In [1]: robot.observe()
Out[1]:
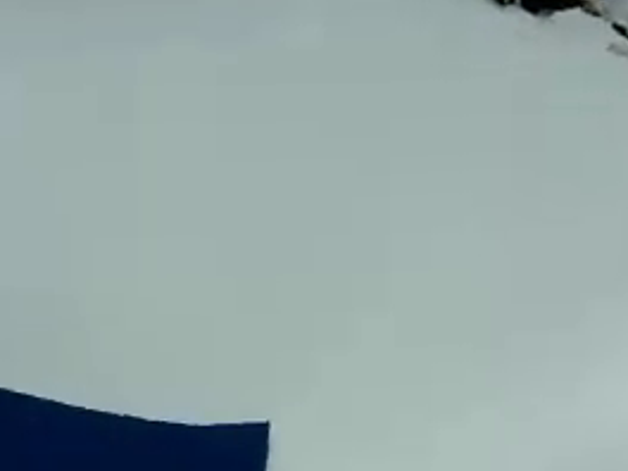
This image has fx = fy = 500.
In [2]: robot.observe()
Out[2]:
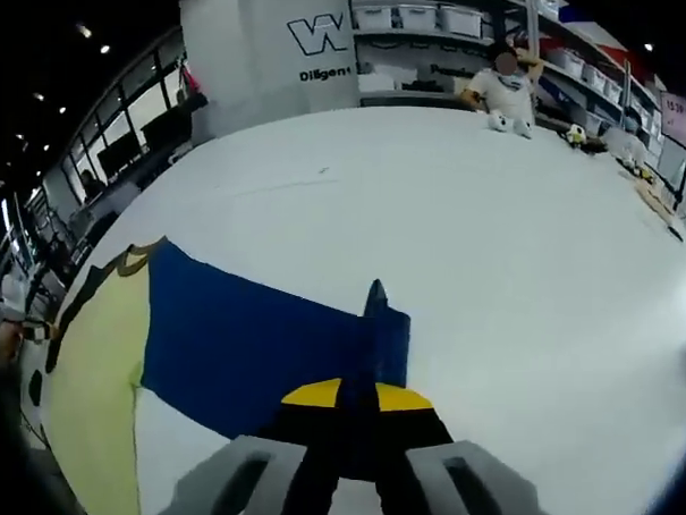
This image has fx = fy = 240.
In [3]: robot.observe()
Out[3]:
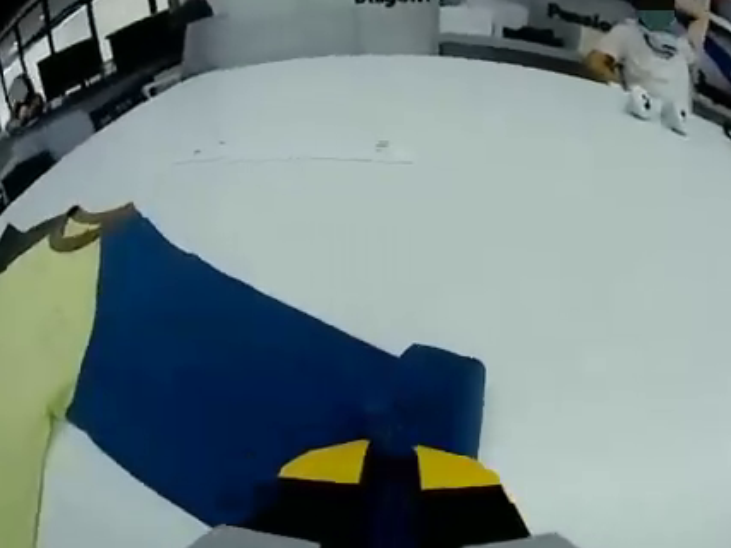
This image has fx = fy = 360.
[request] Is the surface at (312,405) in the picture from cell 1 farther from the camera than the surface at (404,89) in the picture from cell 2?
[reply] Nope
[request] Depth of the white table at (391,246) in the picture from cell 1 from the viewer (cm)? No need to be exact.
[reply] 23 centimetres
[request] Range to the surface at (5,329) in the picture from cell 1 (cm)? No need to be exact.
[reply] 16 centimetres
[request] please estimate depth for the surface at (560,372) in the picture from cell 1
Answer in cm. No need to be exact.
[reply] 19 centimetres
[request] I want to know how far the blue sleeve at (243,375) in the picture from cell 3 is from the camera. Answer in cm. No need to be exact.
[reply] 17 centimetres
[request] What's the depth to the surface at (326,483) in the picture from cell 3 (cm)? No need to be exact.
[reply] 8 centimetres
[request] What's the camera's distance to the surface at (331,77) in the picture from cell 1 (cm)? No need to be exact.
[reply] 37 centimetres
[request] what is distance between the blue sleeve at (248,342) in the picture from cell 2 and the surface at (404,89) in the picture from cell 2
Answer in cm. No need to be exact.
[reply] 207 centimetres
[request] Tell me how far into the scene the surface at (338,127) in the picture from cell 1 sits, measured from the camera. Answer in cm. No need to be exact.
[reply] 31 centimetres
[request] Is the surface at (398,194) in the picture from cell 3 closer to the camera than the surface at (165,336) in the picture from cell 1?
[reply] Nope
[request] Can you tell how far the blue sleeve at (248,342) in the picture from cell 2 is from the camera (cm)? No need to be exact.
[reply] 16 centimetres
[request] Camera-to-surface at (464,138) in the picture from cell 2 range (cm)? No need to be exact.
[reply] 42 centimetres
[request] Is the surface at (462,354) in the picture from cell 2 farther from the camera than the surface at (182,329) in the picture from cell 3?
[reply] Nope
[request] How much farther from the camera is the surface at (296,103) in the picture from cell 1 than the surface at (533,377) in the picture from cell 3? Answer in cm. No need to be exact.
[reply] 16 centimetres
